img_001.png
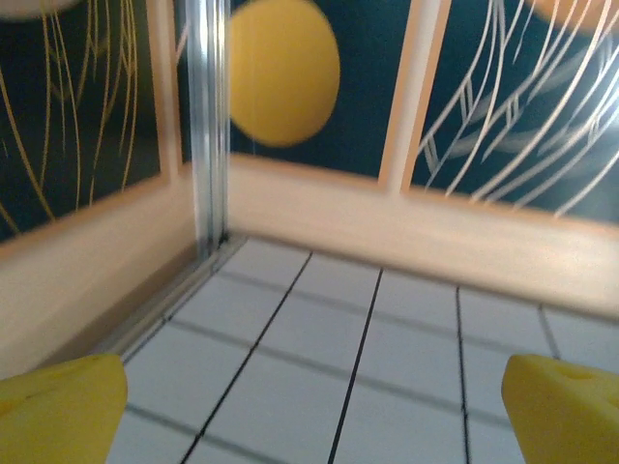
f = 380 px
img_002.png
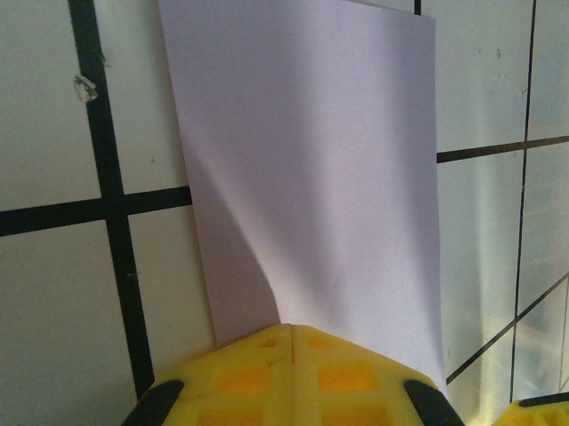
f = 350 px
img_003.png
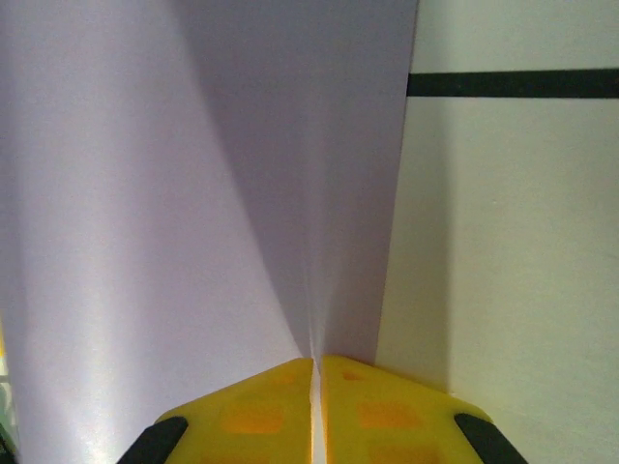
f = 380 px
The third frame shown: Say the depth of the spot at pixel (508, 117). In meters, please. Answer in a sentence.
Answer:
The spot at pixel (508, 117) sits 0.060 m from the camera.
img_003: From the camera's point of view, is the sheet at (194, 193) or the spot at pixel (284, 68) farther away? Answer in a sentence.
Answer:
Between the sheet at (194, 193) and the spot at pixel (284, 68), the one that lies farther from the camera is the sheet at (194, 193).
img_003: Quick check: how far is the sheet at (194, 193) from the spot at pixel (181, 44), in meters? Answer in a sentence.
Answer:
A string stretched from the sheet at (194, 193) to the spot at pixel (181, 44) would measure 0.042 m.
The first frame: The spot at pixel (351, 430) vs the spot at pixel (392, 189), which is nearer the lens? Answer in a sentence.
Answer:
Of the spot at pixel (351, 430) and the spot at pixel (392, 189), nearest the camera position is the spot at pixel (351, 430).
